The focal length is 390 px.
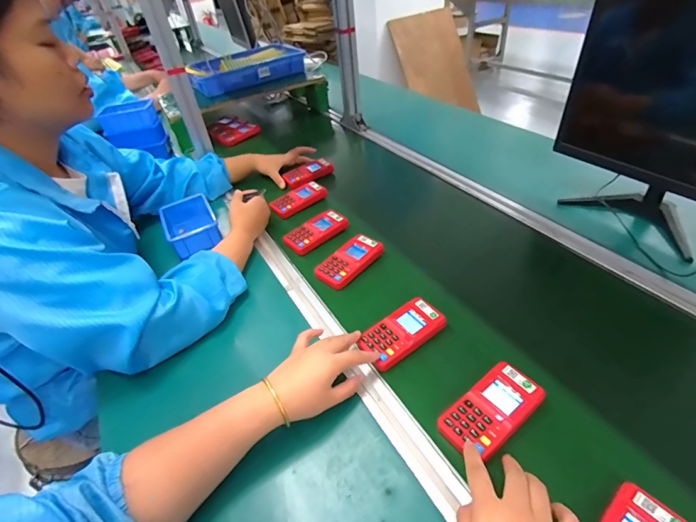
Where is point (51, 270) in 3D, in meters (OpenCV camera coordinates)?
(-0.359, 0.012, 0.468)

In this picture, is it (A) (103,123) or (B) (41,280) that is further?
(A) (103,123)

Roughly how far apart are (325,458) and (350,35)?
0.964 m

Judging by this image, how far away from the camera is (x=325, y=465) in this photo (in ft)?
1.383

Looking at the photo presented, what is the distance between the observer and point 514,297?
0.830m

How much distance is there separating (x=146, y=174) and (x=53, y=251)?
0.384 m

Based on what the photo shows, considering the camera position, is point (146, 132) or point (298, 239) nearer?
point (298, 239)

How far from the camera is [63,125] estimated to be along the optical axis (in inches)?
20.95

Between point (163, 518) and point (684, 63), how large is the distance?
155.2 cm

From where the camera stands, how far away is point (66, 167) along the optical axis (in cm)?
59.6

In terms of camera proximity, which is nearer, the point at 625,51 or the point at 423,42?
the point at 625,51

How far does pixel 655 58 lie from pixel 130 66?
251.8cm

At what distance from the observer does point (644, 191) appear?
0.699 m

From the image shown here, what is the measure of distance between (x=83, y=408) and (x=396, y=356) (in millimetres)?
544

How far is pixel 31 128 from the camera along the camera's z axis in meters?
0.494

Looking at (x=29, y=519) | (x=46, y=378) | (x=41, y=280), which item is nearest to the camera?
(x=29, y=519)

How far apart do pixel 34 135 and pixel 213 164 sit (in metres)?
0.398

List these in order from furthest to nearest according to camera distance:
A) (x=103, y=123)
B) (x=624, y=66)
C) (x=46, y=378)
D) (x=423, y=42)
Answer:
(x=423, y=42), (x=624, y=66), (x=103, y=123), (x=46, y=378)

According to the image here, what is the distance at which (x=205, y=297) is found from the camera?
0.573 m

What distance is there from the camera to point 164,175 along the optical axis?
82.8 cm

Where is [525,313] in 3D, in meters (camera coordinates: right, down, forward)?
(0.367, 0.108, 0.799)

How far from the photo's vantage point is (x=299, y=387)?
44.1cm

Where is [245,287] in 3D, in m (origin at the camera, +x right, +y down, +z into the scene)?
(-0.169, 0.043, 0.635)
